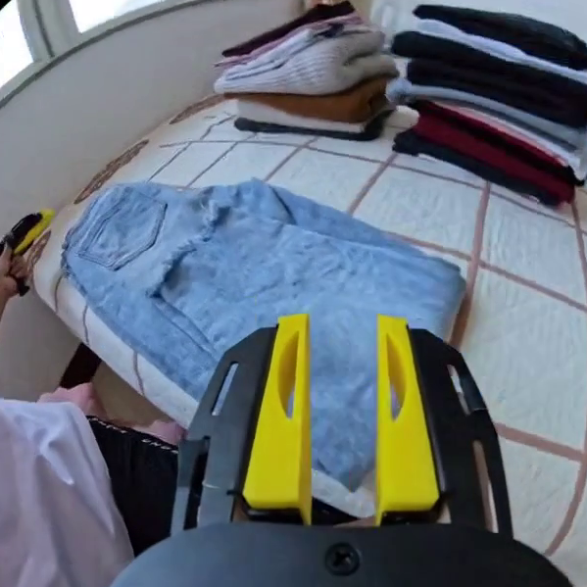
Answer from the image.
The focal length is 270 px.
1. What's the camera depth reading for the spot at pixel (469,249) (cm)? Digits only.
31.6
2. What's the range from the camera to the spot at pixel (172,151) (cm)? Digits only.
74.3
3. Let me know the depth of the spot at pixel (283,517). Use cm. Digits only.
5.2
